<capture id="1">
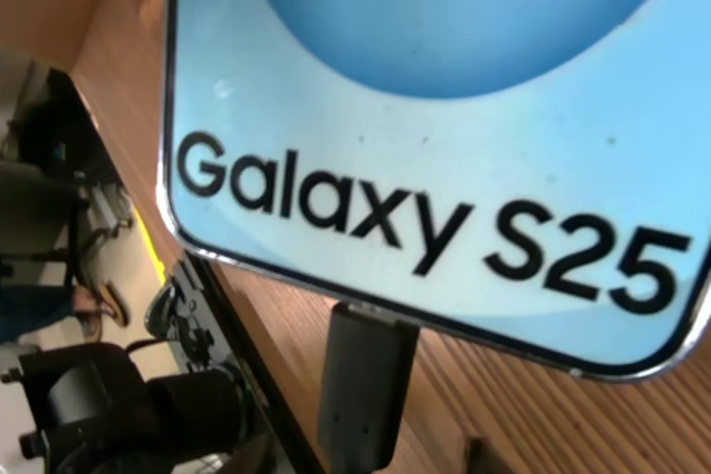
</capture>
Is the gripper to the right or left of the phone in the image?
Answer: left
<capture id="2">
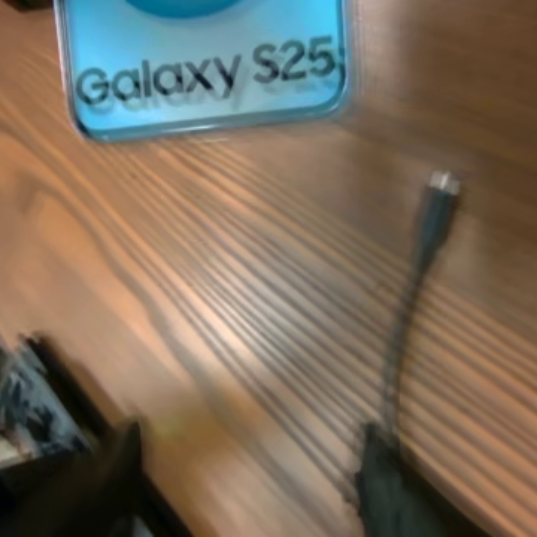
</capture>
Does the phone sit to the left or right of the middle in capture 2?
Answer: left
